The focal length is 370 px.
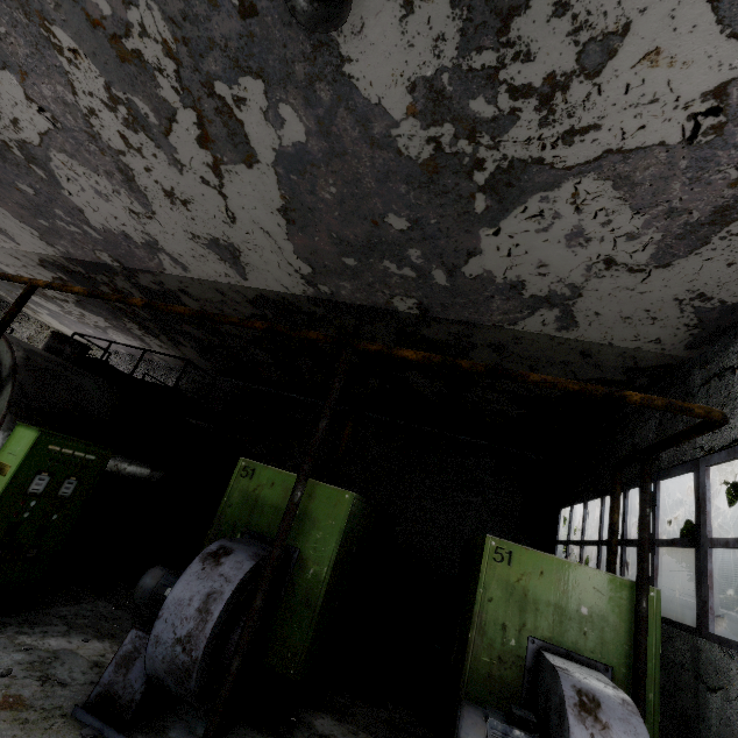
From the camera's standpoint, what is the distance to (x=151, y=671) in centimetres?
388

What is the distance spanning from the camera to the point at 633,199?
4.33m

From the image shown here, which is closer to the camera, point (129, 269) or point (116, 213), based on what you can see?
point (116, 213)

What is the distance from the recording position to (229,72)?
14.4 ft

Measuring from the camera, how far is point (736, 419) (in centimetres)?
523

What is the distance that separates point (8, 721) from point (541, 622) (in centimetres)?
563

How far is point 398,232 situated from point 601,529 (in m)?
8.60

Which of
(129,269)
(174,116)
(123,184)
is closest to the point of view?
(174,116)

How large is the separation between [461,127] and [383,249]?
2474 millimetres

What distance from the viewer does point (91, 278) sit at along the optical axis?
11909mm

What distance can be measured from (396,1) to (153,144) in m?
4.38

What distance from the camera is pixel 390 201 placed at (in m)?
5.43

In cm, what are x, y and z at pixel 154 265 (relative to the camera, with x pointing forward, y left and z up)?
(969, 560, 268)

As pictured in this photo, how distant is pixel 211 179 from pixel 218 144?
829 mm

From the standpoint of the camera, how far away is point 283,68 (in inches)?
164

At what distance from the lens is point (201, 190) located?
644cm

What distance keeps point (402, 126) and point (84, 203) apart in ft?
24.4

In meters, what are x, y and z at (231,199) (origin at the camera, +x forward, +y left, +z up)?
(6.43, 2.38, 2.93)

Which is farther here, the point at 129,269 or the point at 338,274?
the point at 129,269

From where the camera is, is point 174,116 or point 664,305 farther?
point 664,305

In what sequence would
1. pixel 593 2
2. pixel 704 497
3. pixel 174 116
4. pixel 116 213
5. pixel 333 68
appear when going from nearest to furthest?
1. pixel 593 2
2. pixel 333 68
3. pixel 174 116
4. pixel 704 497
5. pixel 116 213

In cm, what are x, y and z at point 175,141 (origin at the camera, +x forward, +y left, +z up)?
(561, 292, 343)

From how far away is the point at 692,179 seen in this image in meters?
3.96
